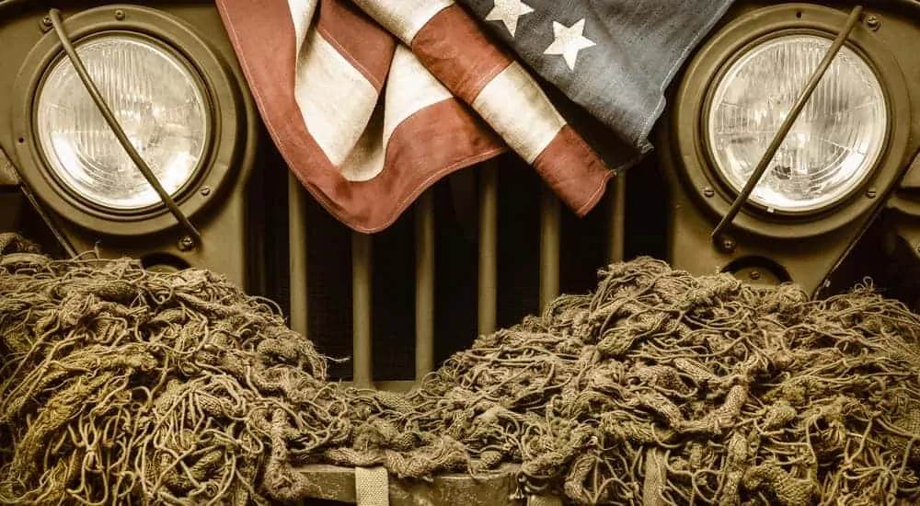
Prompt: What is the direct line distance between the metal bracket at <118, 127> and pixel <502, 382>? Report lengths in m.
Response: 0.43 metres

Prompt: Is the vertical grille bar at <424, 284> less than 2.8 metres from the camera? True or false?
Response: True

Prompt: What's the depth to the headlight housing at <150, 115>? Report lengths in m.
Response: 1.35 metres

